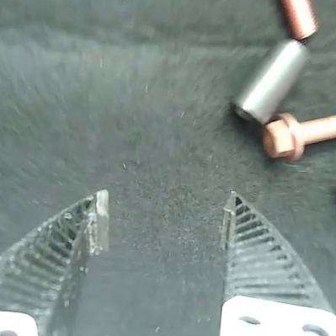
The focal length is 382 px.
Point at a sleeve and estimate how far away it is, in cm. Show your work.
Location: (272, 82)
Edge pixels: (246, 118), (301, 42)
Span in the image = √((301 - 246)² + (118 - 42)²) = 94 px
Physical span ≈ 3.5 cm
Distance from the camera = focal length × physical span / span in the image = 382 × 3.5 / 94 = 14.2 cm
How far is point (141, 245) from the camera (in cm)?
16.9
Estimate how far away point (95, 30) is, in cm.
15.8
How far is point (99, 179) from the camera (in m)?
0.165
